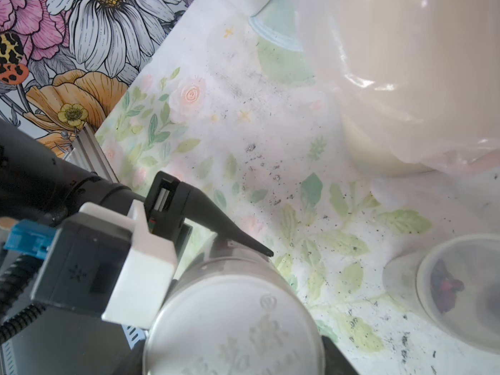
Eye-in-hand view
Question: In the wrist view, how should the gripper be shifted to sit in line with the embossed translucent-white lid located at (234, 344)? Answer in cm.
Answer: right: 0.1 and up: 1.3

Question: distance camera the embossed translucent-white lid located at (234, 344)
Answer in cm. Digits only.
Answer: 8.2

